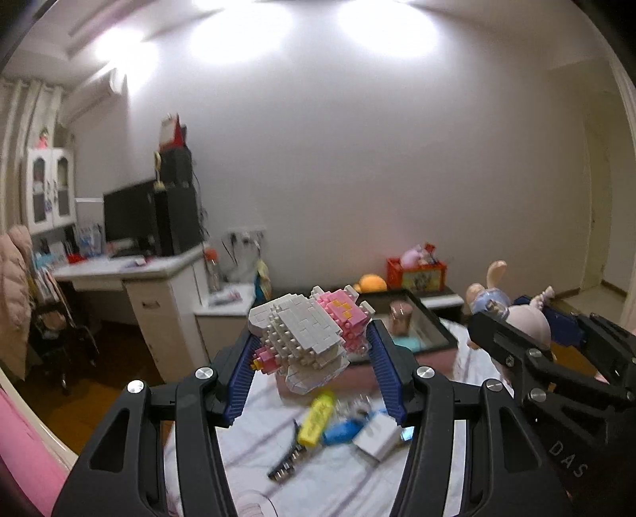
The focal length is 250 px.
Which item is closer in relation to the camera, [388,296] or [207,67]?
[388,296]

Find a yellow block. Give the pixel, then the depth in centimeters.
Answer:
[315, 417], 25.5 centimeters

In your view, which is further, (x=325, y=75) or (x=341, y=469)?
(x=325, y=75)

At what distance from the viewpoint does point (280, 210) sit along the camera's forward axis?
140.4 centimetres

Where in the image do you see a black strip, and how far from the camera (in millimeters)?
(284, 465), 196 millimeters

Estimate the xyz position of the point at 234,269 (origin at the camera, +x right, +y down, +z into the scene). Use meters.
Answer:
(-0.487, 0.050, 1.483)

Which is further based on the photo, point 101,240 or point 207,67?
point 101,240

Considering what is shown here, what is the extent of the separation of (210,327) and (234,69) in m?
1.580

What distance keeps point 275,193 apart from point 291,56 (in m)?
0.925

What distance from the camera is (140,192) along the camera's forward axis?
119.8cm

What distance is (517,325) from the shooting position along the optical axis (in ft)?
0.293

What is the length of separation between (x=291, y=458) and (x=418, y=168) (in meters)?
1.536

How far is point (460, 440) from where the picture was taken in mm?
195

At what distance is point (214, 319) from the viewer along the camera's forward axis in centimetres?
116.5

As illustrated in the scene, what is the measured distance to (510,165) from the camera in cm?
129.6

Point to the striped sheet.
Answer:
[338, 477]

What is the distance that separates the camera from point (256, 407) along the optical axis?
0.291 metres

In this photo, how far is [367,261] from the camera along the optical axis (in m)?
1.487

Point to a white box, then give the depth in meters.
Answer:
(376, 435), 0.213 meters

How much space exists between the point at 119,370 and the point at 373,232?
195.4 cm

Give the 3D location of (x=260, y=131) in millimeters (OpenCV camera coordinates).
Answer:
(-304, -767, 1275)
